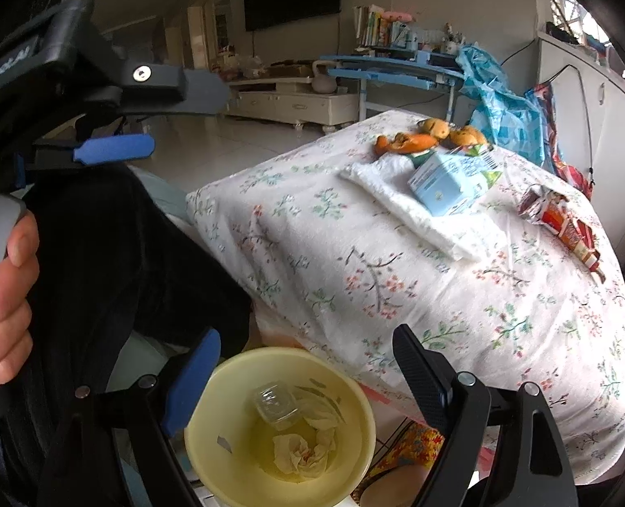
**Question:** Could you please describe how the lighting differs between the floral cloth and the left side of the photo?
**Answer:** The floral cloth is fairly brightly lit, while the left side is much darker.

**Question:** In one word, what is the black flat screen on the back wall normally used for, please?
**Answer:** Viewing

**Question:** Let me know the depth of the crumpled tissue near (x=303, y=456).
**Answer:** 35.2 centimeters.

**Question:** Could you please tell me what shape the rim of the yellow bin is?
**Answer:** Round

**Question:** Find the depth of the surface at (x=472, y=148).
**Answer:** 22.3 centimeters.

